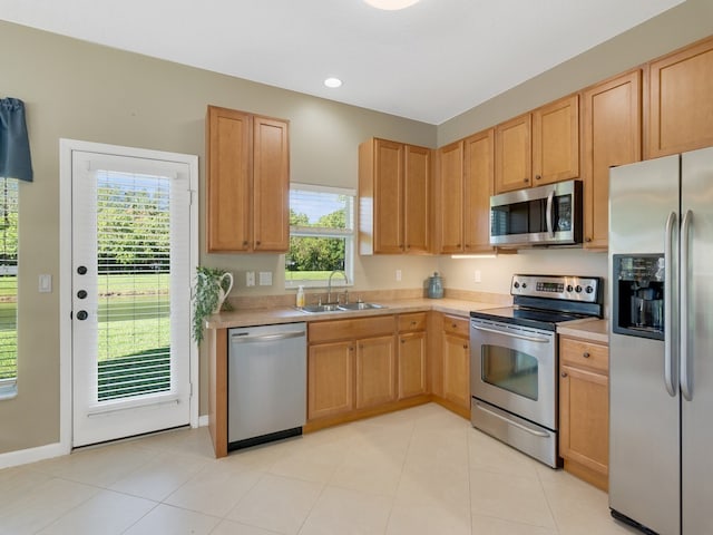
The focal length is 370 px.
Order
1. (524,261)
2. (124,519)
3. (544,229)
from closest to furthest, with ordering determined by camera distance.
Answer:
(124,519) < (544,229) < (524,261)

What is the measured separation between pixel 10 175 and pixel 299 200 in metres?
2.03

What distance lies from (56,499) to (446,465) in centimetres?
234

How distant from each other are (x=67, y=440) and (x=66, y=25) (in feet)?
9.33

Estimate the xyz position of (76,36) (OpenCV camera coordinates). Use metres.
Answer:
(-1.96, -1.62, 2.62)

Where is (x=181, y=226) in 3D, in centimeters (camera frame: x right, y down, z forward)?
(-140, -32, 298)

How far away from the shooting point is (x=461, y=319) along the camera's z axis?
127 inches

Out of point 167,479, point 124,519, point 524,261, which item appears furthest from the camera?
point 524,261

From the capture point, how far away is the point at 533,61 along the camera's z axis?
2.96 metres

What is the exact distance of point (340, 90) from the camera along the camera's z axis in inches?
135

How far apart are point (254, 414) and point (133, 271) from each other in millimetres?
1409

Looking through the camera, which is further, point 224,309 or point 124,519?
point 224,309

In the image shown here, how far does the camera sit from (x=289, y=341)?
9.22ft

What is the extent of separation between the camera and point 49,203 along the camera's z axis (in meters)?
2.56

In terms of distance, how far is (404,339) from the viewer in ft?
11.2

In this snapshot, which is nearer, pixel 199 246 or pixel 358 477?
pixel 358 477

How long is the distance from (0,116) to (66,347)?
1557mm

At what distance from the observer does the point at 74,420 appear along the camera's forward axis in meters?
2.66

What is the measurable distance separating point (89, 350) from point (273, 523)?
1.83 m

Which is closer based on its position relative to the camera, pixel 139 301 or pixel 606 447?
pixel 606 447

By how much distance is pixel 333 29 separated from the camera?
8.27 feet

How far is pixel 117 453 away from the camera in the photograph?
2.66 m

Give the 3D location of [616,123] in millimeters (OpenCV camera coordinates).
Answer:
(1683, -933, 2422)
